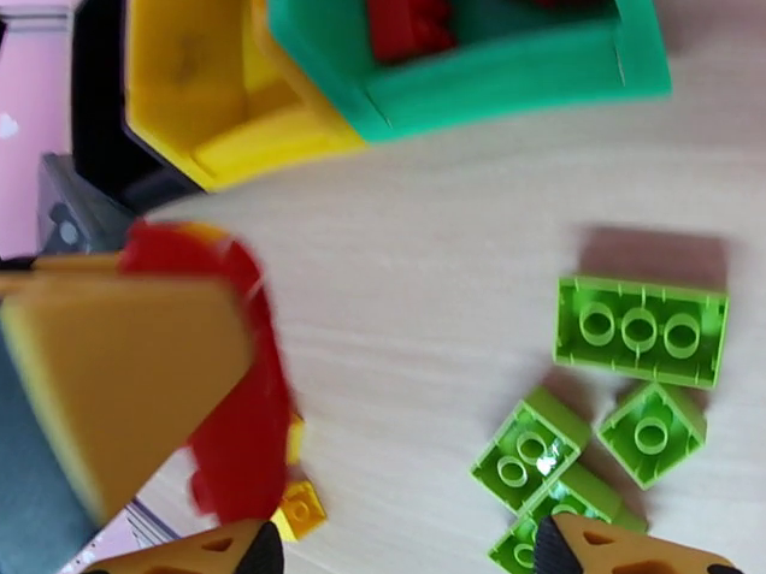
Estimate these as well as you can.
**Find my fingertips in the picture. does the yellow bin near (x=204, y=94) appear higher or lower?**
higher

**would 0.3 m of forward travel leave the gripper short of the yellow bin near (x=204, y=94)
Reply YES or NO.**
NO

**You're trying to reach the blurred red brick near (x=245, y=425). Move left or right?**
left

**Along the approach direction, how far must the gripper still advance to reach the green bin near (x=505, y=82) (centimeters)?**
roughly 11.0 cm

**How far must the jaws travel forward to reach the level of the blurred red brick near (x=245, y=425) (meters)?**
roughly 0.009 m

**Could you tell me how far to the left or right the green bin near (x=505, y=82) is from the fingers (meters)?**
0.032 m to the right

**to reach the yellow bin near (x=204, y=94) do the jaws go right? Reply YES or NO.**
NO

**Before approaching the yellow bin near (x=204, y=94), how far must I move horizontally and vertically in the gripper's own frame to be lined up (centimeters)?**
11.3 cm to the left; 6.7 cm up

